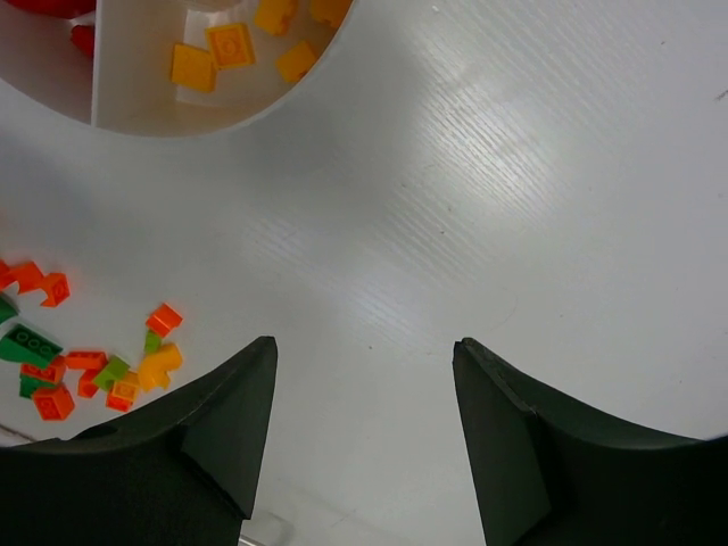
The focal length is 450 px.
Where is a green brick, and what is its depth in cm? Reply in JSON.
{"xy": [21, 346], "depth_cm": 28.8}
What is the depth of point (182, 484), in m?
0.074
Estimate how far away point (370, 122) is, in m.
0.237
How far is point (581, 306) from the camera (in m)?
0.290
